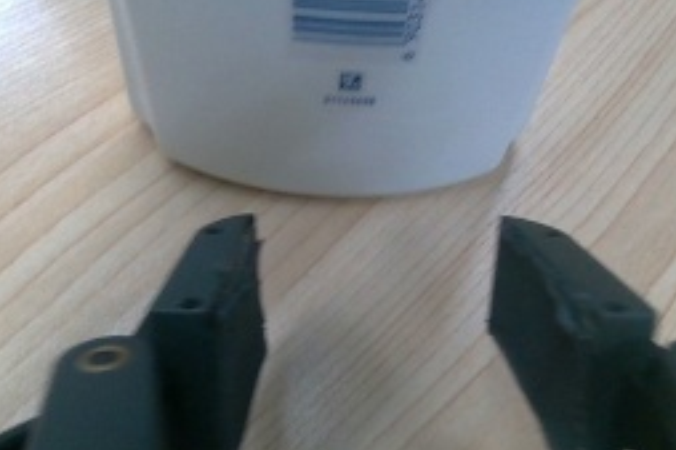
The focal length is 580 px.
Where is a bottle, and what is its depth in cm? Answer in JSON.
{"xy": [334, 70], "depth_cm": 11.2}
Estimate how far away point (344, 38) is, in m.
0.11
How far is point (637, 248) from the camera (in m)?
0.15
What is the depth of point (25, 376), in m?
0.12
